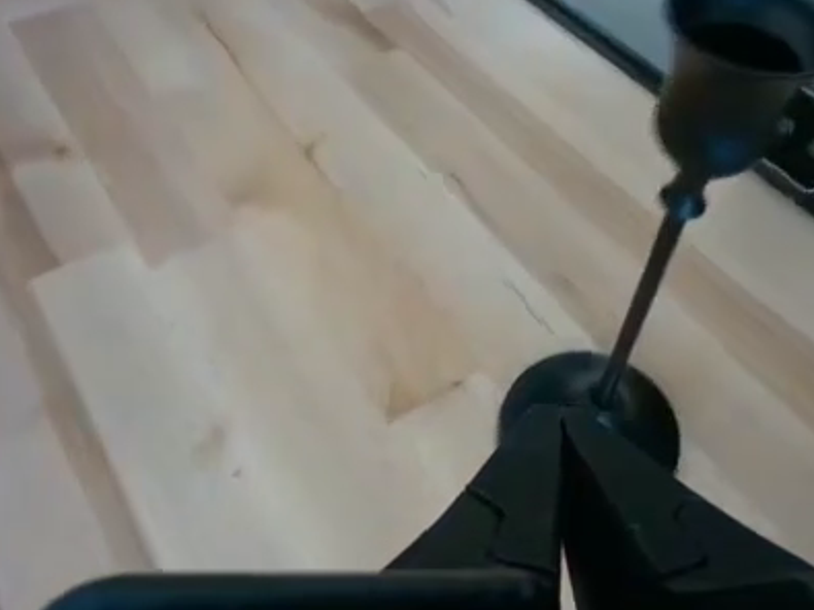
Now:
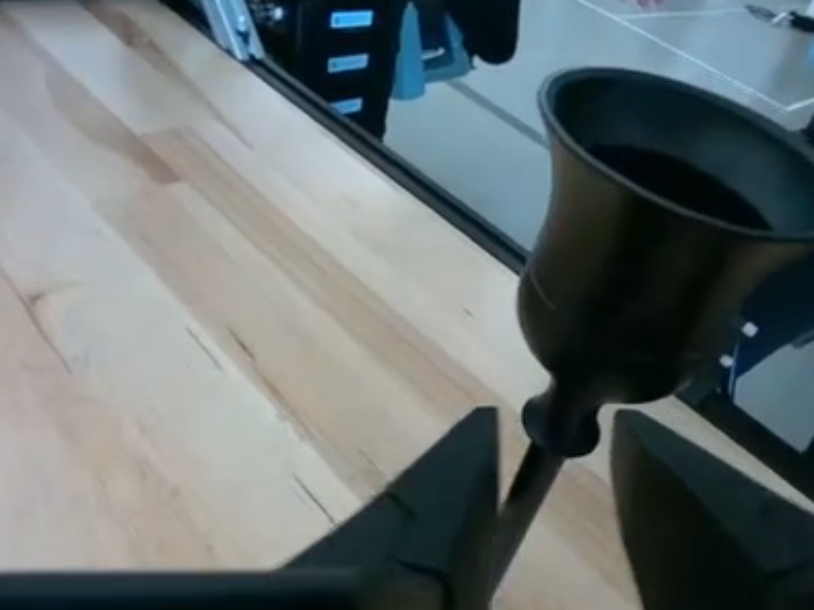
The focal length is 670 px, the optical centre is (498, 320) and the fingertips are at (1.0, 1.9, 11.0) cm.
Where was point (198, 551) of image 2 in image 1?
[441, 323]
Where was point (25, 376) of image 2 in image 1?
[314, 202]
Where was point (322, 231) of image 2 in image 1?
[511, 84]
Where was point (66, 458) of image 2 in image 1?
[348, 258]
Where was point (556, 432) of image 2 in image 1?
[677, 208]
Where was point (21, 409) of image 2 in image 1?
[316, 224]
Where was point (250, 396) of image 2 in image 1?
[469, 222]
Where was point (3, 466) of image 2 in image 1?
[311, 262]
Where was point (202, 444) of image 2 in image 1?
[437, 252]
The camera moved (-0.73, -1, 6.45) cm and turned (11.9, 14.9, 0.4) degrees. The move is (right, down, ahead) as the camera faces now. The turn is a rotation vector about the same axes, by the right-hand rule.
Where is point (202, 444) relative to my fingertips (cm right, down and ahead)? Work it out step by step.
In image 1: (437, 252)
Lens distortion: small
With the camera's turn undone = (437, 252) rotated by (-11.9, -14.9, -0.4) degrees = (252, 394)
Shift in x = 252 - 202 = 50 px
Pixels from centre = 252 - 498 = -246 px
Depth = (focal length * move right - pixels from centre * move ahead) / shift = (670 * (-0.73) - (-246) * 6.45) / 50 = (-489.1 - (-1586.7)) / 50 = 1097.6 / 50 = 22.0 cm
Right of the camera = (x - centre x) * depth / focal length = (202 - 498) * 22.0 / 670 = -9.7 cm
Down from the camera = (y - centre y) * depth / focal length = (444 - 320) * 22.0 / 670 = 4.1 cm
From the fingertips = (right, down, depth) - fingertips = (-9.7, 4.1, 22.0) - (1.0, 1.9, 11.0) = (-10.7, 2.2, 11.0) cm
Between the fingers? no
